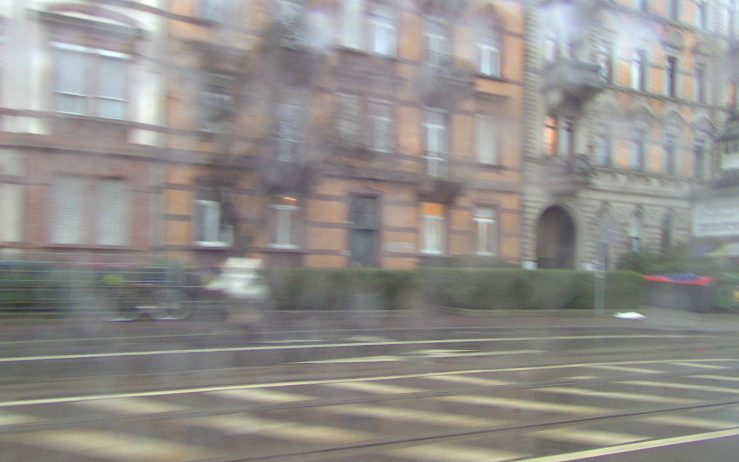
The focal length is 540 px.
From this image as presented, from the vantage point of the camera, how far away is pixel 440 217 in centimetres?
2227

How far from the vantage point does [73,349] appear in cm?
1179

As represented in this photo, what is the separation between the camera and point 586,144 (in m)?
25.6

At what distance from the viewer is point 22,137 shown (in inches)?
598

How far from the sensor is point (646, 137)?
27534 mm

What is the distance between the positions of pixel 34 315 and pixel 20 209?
530cm

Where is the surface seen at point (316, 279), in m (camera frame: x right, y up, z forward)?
(-1.41, -1.24, 14.05)

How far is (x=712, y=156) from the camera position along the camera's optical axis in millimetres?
29472

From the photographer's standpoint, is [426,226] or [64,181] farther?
[426,226]

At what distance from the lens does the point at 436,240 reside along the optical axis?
22211 mm

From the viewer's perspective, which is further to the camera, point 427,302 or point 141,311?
point 427,302

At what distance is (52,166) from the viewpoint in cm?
1571

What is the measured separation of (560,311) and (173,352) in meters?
11.0

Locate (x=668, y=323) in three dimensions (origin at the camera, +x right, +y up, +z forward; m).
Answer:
(8.17, -2.47, 15.38)

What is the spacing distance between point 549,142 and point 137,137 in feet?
63.8

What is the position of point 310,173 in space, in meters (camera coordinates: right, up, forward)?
(-1.89, 1.72, 16.92)

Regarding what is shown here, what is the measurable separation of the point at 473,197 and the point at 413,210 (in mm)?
2963

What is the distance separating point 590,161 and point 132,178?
19651 mm

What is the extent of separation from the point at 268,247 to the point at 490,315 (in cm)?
774

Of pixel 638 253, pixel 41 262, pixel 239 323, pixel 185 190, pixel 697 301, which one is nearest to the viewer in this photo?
pixel 239 323

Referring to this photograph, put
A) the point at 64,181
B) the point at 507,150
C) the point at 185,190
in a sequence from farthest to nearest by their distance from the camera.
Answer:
the point at 507,150 → the point at 185,190 → the point at 64,181

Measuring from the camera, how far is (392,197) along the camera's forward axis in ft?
69.0

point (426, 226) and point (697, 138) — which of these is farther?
point (697, 138)
